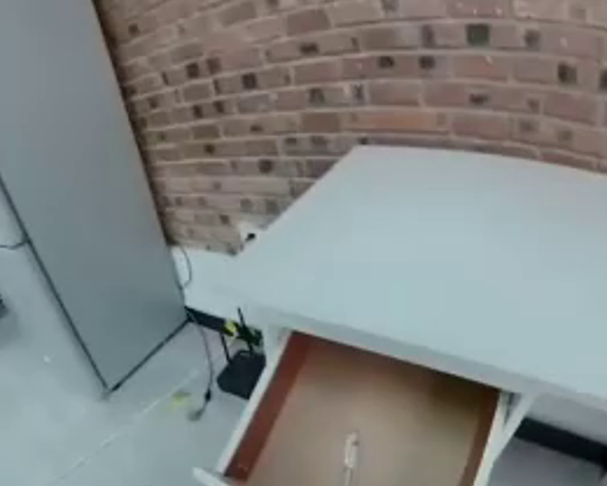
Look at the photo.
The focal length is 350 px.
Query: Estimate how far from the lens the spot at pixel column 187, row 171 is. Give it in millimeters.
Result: About 1181 mm
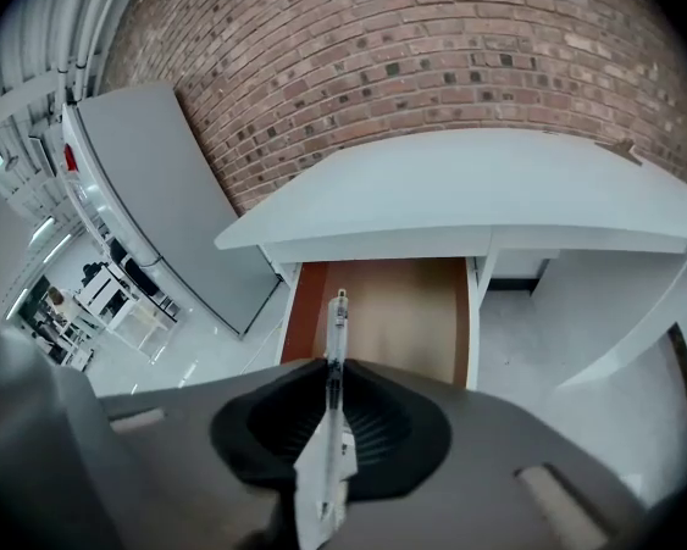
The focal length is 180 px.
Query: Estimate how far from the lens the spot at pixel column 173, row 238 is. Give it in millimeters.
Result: About 664 mm
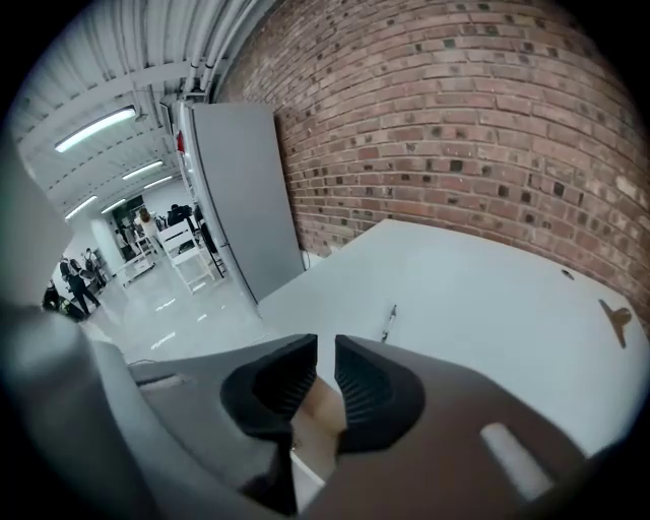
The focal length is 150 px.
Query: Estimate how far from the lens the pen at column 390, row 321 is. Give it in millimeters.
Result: About 233 mm
